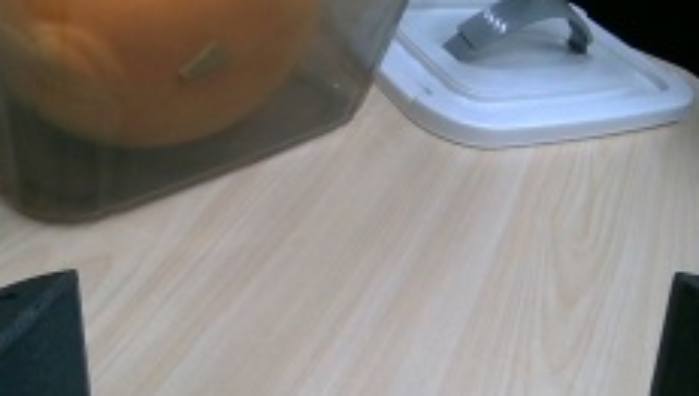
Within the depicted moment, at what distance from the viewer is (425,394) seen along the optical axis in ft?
0.750

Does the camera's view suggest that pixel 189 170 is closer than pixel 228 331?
No

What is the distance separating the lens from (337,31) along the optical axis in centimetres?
29.3

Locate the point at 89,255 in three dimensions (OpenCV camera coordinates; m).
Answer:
(-0.097, 0.021, 0.238)

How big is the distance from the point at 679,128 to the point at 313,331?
336 millimetres

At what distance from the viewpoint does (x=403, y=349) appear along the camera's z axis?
0.243m

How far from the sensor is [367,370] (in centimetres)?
23.0

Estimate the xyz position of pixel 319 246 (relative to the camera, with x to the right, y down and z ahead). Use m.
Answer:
(-0.013, 0.021, 0.275)

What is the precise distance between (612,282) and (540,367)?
0.250ft

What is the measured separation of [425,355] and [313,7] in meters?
0.143

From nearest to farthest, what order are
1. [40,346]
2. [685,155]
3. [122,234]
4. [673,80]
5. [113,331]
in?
[40,346]
[113,331]
[122,234]
[685,155]
[673,80]

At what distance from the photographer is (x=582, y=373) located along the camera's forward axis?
257 millimetres

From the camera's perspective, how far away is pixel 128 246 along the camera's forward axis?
247mm

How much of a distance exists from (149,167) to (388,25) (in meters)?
0.138

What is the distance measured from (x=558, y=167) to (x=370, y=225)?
13.8cm

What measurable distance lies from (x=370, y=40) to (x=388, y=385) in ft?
0.547

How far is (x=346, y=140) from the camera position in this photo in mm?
345

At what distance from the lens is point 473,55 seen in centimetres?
43.2

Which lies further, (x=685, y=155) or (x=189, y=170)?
(x=685, y=155)

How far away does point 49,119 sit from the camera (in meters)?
0.212

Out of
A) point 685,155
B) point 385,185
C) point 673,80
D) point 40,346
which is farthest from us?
point 673,80

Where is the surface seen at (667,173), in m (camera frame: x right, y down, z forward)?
(0.189, -0.014, 0.405)

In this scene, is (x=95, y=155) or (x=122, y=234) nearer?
(x=95, y=155)
